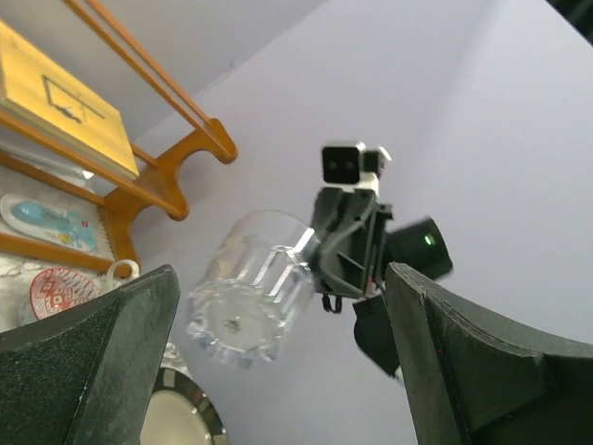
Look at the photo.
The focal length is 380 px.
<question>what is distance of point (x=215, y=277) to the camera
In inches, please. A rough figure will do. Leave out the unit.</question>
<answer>9</answer>
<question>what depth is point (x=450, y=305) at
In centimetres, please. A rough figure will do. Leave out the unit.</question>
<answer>10</answer>
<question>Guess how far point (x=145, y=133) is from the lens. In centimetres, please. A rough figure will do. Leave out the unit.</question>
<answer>83</answer>
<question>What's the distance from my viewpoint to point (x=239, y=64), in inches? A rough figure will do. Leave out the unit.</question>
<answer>32</answer>
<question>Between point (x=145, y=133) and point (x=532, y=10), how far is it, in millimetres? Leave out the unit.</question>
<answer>807</answer>
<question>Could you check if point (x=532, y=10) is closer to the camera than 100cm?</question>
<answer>Yes.</answer>
